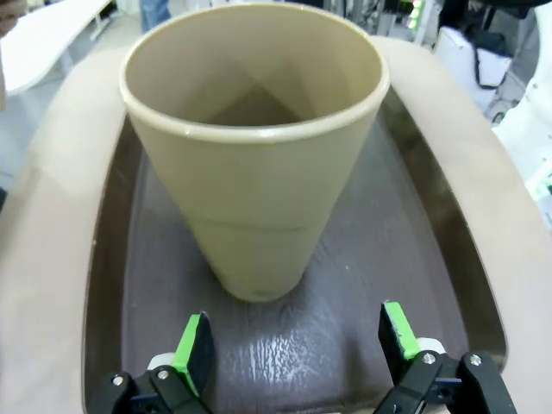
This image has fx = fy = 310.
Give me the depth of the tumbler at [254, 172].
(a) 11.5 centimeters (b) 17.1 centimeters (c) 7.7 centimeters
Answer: (c)
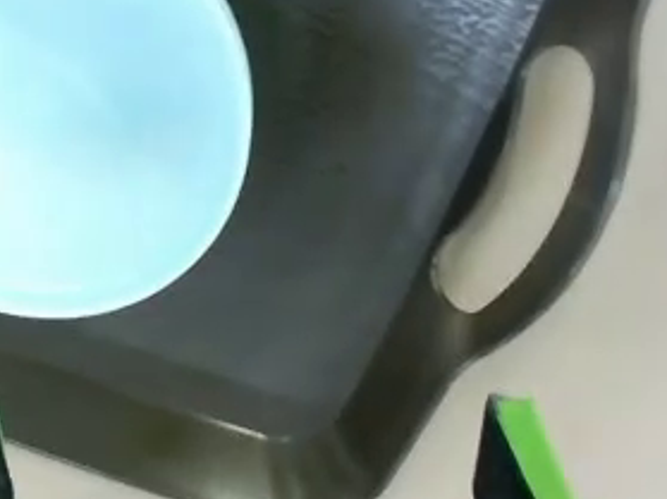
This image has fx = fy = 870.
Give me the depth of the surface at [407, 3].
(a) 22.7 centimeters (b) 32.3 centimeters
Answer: (a)
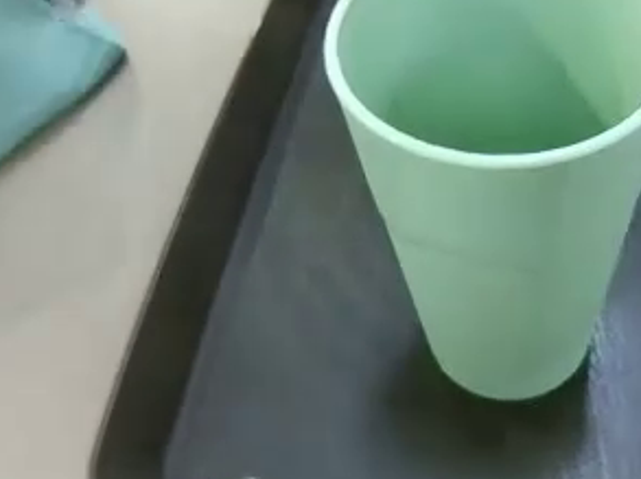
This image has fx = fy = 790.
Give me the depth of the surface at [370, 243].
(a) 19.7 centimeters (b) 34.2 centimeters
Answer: (b)
